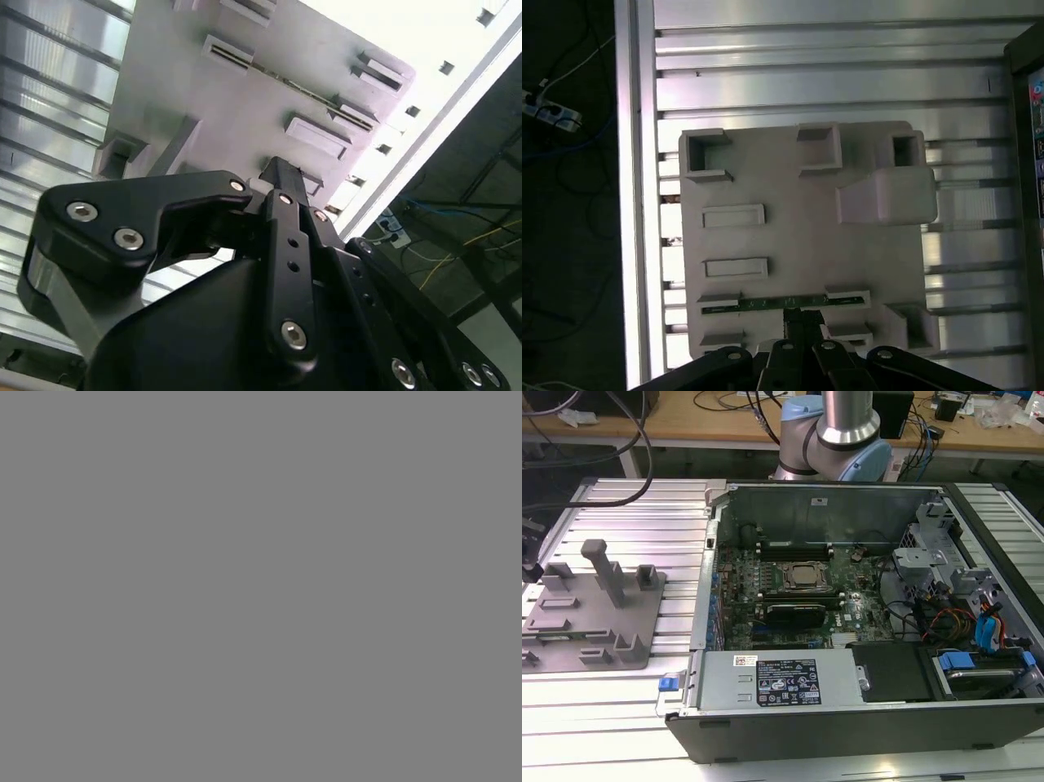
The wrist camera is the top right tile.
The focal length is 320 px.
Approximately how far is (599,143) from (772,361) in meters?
1.213

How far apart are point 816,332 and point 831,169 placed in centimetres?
15.5

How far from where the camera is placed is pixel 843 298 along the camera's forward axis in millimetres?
272

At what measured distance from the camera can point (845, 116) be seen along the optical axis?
0.306 meters

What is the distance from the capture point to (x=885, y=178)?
15.7cm

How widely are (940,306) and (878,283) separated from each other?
6.6cm

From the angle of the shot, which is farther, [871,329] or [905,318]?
[871,329]

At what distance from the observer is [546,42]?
1121 millimetres

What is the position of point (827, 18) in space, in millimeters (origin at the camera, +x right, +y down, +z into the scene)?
(44, -176, 310)

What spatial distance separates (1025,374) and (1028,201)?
6.38 inches

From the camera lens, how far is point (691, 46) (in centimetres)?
30.7

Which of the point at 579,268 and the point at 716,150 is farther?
the point at 579,268

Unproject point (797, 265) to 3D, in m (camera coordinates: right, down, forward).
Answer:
(0.015, 0.059, 0.291)

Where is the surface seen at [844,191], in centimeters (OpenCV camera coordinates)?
(5.2, -0.8, 26.6)

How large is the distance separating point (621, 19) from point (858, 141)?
0.252 m

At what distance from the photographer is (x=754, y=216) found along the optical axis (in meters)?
0.283

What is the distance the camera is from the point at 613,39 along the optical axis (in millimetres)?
1129

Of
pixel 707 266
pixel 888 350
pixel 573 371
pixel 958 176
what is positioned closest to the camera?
pixel 888 350

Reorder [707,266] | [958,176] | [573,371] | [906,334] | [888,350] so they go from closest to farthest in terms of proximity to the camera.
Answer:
[888,350] < [906,334] < [707,266] < [958,176] < [573,371]

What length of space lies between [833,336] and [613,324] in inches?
42.43

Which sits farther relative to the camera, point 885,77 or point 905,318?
point 885,77

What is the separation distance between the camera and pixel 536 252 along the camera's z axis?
3.587 feet

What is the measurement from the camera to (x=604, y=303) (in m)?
1.094
